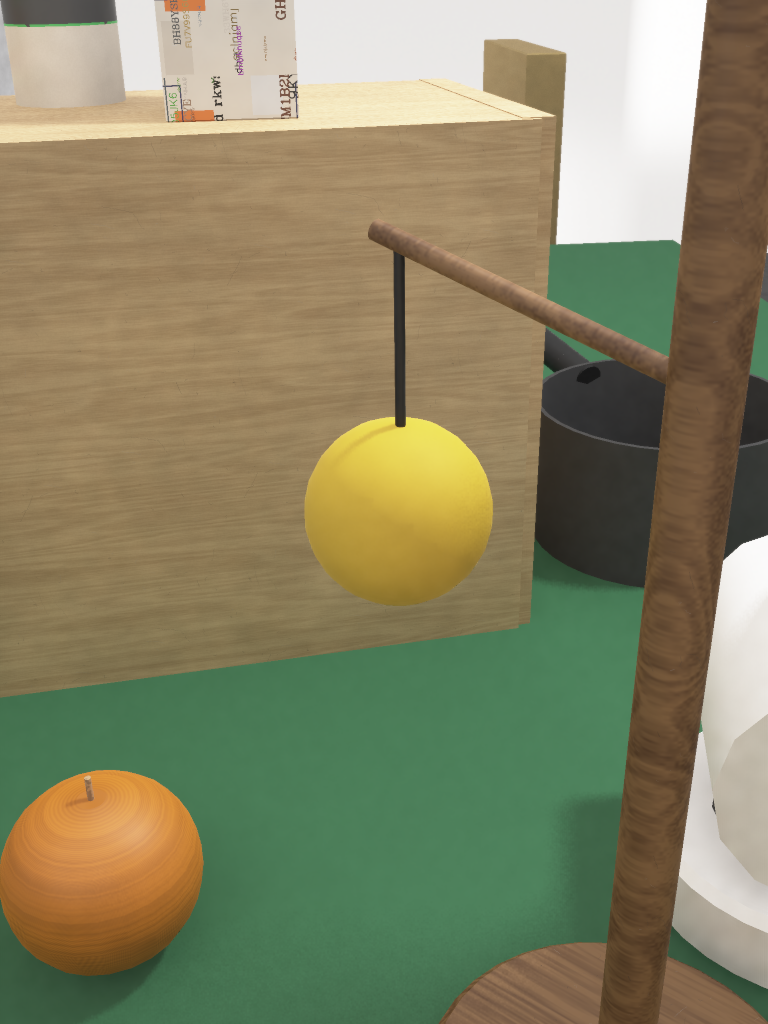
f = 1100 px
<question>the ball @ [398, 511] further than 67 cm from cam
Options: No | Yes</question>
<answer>No</answer>
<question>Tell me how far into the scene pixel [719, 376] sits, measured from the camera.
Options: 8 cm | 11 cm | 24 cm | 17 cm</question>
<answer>24 cm</answer>
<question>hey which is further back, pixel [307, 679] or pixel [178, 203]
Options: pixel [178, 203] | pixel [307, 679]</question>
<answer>pixel [307, 679]</answer>
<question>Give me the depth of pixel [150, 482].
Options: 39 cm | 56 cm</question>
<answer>56 cm</answer>
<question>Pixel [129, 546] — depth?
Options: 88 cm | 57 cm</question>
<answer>57 cm</answer>
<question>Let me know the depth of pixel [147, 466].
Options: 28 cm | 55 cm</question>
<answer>55 cm</answer>
